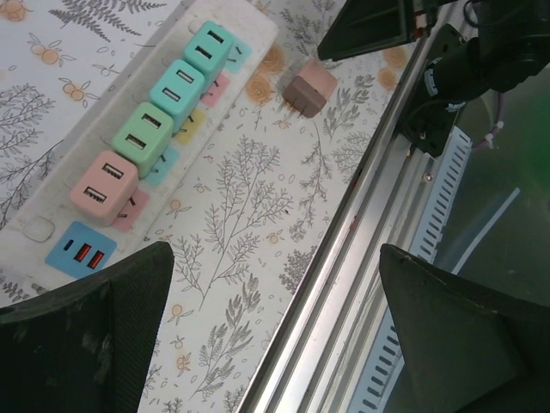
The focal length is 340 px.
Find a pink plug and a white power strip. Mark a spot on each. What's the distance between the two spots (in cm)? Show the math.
Pink plug: pixel (106, 187), depth ~ 20.5 cm
White power strip: pixel (35, 231), depth ~ 22.5 cm
Gap across the image ~ 6.5 cm
Depth gap = 22.5 - 20.5 = 2.0 cm
Distance = sqrt(gap across the image**2 + depth gap**2) = sqrt(6.5**2 + 2.0**2) = 6.8 cm
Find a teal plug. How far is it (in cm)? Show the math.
Position in the image: (143, 137)
Edge pixels: (128, 159), (161, 111)
Span in the image = sqrt((161 - 128)**2 + (159 - 111)**2) = 58 px
Physical span ~ 4.0 cm
Distance from the camera = focal length * physical span / span in the image = 340 * 4.0 / 58 = 23.4 cm
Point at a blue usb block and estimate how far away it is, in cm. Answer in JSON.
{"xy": [176, 92], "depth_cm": 23.2}
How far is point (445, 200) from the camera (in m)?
0.419
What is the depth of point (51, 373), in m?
0.069
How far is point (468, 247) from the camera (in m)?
0.421
